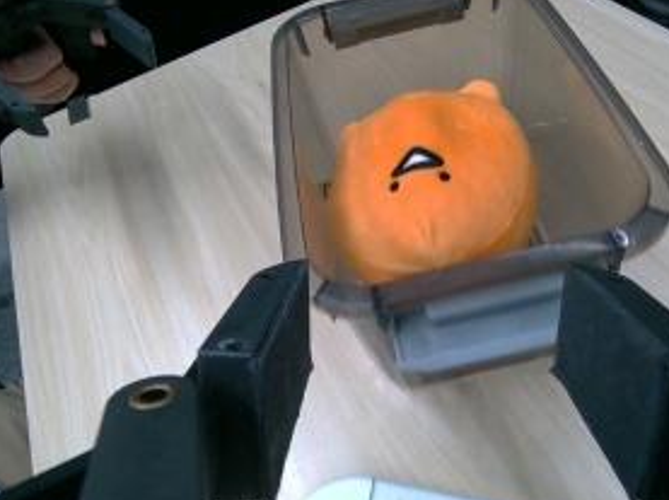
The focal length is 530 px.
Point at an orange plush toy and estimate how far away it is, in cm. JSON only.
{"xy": [431, 196], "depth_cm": 26.0}
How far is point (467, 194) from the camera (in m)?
0.262
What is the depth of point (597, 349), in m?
0.088
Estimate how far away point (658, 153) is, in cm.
22.0
